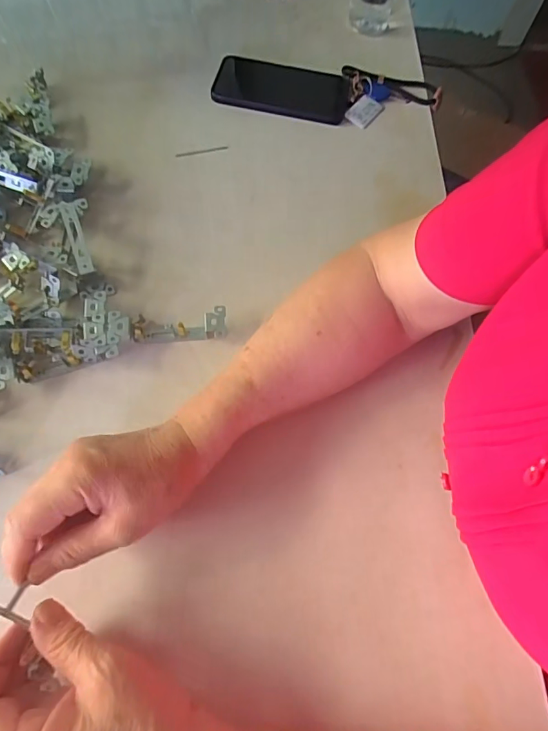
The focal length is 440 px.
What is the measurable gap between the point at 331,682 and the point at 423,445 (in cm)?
19.7

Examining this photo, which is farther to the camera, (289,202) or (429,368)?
(289,202)

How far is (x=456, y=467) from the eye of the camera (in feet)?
0.97

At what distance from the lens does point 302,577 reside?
0.35 m

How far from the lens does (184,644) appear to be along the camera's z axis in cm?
32.1

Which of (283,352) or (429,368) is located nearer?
(283,352)

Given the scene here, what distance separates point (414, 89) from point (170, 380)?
1.646ft

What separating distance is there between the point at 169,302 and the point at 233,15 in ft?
1.35

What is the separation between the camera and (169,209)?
1.575 feet

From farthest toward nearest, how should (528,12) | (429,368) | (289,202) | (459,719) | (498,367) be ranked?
1. (528,12)
2. (289,202)
3. (429,368)
4. (459,719)
5. (498,367)

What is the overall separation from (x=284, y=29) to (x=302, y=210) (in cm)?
33.3

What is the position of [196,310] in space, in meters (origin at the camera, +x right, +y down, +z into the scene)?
(-0.078, -0.056, 0.444)

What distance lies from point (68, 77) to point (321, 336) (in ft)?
1.51

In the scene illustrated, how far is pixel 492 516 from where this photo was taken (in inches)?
10.18

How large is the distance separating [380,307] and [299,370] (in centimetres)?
8.9

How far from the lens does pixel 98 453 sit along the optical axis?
287 millimetres

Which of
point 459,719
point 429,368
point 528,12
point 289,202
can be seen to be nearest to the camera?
point 459,719

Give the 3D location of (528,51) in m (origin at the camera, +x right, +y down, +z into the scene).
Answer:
(1.110, -1.371, 1.914)

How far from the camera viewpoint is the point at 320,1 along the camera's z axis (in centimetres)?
65.5

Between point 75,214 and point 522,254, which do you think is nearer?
point 522,254

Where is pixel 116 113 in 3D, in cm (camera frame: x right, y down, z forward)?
(-19.2, -30.6, 53.4)

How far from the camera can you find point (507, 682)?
1.056 feet

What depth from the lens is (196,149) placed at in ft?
1.69
